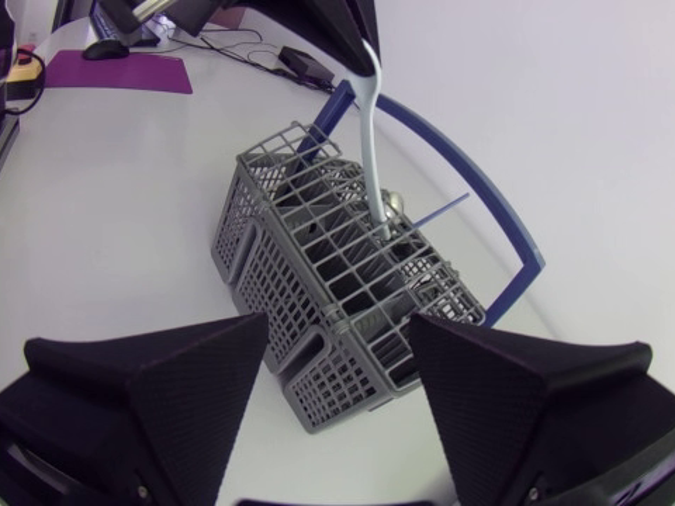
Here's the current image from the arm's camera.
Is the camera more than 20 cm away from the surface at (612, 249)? Yep
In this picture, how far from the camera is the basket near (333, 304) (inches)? ~7.4 in
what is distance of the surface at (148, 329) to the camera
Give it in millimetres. ~229 mm
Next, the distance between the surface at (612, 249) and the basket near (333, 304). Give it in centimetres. ~62.8 cm
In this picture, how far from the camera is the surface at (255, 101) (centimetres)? ~64.3 cm
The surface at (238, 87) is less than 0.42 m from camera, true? Nope
